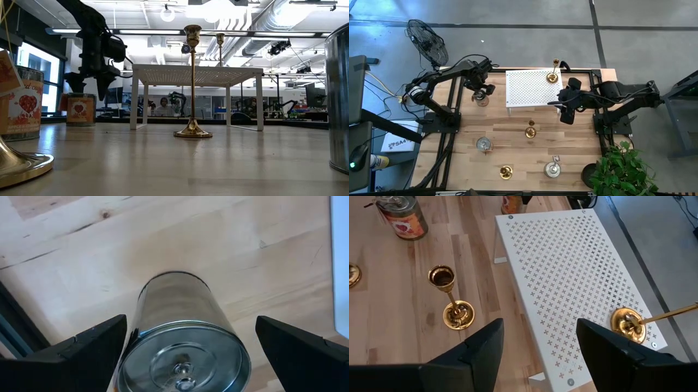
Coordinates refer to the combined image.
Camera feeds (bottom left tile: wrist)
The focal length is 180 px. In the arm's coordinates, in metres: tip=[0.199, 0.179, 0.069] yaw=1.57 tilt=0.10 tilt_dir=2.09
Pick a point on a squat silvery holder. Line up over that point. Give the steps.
Squat silvery holder: pixel (180, 343)
Going straight down, the gripper lands at: (192, 326)
Error right in the image: about -0.010 m
Error up in the image: about 0.001 m
Image right, in the arm's axes = (cos(yaw), sin(yaw)) = (cos(1.57), sin(1.57)) = (0.001, 1.000)
Image up, in the arm's axes = (-sin(yaw), cos(yaw)) = (-1.000, 0.001)
Move = error right * image right + error up * image up = -0.010 * (0.001, 1.000) + 0.001 * (-1.000, 0.001) = (-0.001, -0.010) m
Target = tip + move = (0.199, 0.179) + (-0.001, -0.010) = (0.198, 0.169) m
Distance to move = sqrt((-0.001)^2 + (-0.010)^2) = 0.010 m
Lined up before moving (within 0.02 m)? 0.010 < 0.02, so yes
